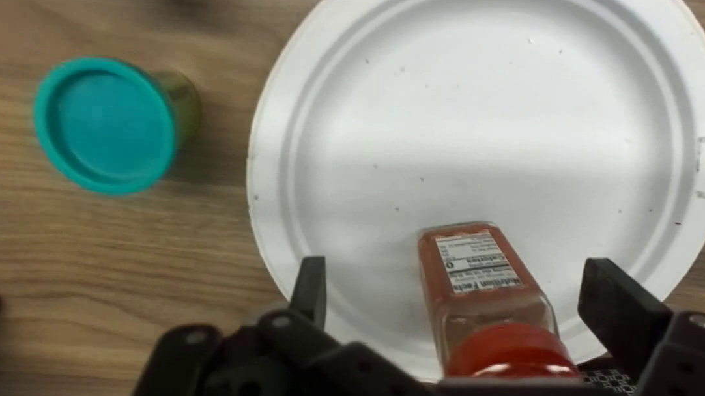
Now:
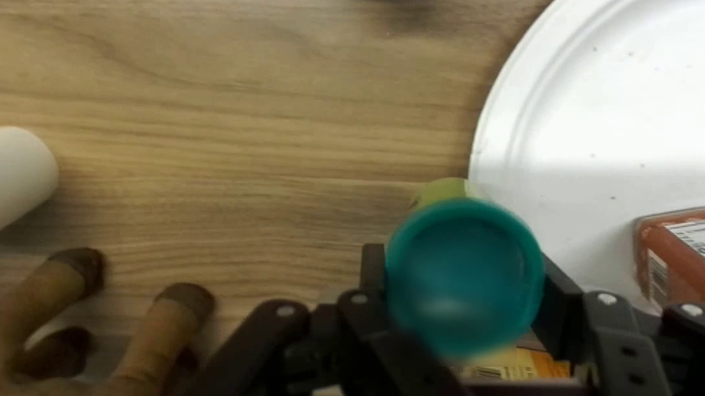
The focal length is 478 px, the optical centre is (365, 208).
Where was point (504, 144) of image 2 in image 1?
[278, 151]
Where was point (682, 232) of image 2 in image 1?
[445, 246]
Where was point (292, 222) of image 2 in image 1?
[77, 218]
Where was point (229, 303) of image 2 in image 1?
[19, 304]
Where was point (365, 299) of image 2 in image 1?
on the gripper
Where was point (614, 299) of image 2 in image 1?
on the gripper
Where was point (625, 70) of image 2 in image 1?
[399, 84]
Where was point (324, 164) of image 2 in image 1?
hidden
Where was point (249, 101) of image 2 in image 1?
[18, 88]
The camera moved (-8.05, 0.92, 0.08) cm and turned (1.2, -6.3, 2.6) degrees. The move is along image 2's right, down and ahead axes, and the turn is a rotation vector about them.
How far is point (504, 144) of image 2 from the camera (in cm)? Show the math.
Same point in image 1: (278, 151)
Lens distortion: small
With the camera's turn undone = (278, 151) rotated by (-1.2, 6.3, -2.6) degrees = (329, 165)
Shift in x = 329 − 504 = -175 px
Pixels from centre = 329 − 365 = -36 px
Depth = (focal length × move right − pixels from centre × move ahead) ÷ shift = (478 × (-8.05) − (-36) × 0.08) ÷ (-175) = (-3847.9 − (-2.88)) ÷ (-175) = -3845.02 ÷ (-175) = 22.0 cm
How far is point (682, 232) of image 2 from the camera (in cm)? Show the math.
Same point in image 1: (445, 246)
Lens distortion: small
With the camera's turn undone = (445, 246) rotated by (-1.2, 6.3, -2.6) degrees = (502, 252)
Shift in x = 502 − 682 = -180 px
Pixels from centre = 502 − 365 = 137 px
Depth = (focal length × move right − pixels from centre × move ahead) ÷ shift = (478 × (-8.05) − 137 × 0.08) ÷ (-180) = (-3847.9 − 10.96) ÷ (-180) = -3858.86 ÷ (-180) = 21.4 cm
